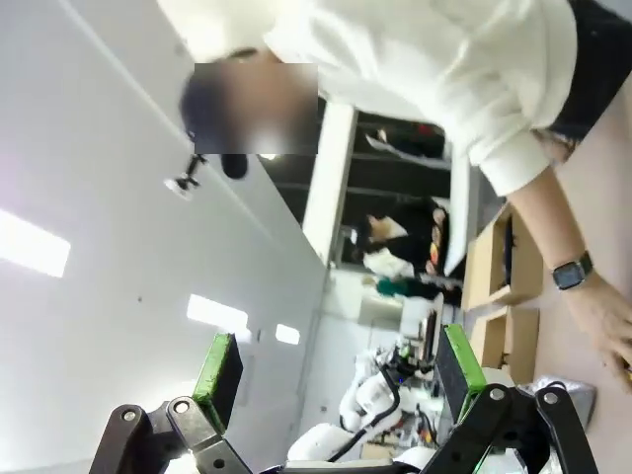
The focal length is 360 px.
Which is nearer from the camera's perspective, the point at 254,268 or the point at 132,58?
the point at 132,58

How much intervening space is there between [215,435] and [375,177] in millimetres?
6488

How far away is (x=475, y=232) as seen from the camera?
1.935 metres

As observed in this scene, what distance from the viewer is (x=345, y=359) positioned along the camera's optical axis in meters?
6.021

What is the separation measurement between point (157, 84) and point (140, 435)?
7.513 feet

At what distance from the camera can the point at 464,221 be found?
200.0 cm

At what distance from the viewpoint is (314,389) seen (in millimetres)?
6000

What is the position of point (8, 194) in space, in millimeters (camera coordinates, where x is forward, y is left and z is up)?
(1118, 1302, 217)

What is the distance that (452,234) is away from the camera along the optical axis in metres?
2.361

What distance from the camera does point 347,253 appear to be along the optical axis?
20.498 ft

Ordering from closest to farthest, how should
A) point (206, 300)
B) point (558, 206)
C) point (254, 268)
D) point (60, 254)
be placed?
point (558, 206) < point (60, 254) < point (206, 300) < point (254, 268)

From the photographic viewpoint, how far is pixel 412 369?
1.116 meters

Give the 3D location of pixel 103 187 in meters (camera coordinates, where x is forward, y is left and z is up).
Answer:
(1.665, 1.125, 0.307)

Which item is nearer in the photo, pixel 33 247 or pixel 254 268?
pixel 33 247

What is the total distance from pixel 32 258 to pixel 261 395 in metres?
3.397

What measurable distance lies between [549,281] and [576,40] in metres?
0.514

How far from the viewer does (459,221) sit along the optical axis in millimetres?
2110

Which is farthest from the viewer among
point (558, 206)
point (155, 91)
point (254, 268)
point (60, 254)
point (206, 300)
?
point (254, 268)

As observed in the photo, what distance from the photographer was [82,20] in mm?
1253

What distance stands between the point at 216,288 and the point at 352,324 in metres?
3.631

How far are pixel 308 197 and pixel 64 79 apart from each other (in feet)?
16.247

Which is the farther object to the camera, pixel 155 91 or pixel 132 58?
pixel 155 91

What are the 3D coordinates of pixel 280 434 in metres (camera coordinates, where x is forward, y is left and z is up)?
(4.957, 0.530, -2.869)
